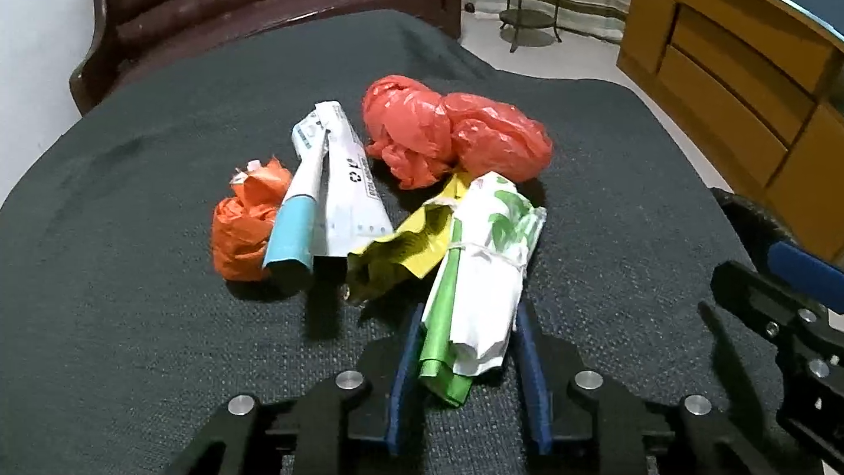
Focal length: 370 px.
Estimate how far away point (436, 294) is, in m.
0.115
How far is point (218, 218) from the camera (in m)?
0.116
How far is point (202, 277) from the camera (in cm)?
13.6
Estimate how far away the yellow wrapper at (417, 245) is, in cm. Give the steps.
Physical size ≈ 1.9 cm
Edges: (400, 224), (435, 267)
Size in pixels = sqrt((435 - 400)^2 + (267 - 224)^2) = 55 px
Depth = focal length * physical size / size in pixels = 370 * 1.9 / 55 = 12.8 cm
